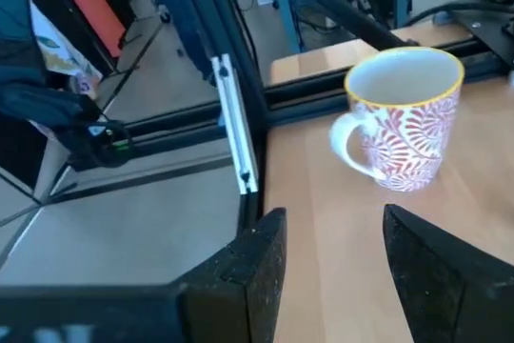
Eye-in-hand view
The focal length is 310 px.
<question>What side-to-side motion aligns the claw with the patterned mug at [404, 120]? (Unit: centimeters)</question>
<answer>right: 6.1</answer>
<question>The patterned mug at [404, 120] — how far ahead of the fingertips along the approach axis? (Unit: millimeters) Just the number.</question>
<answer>123</answer>
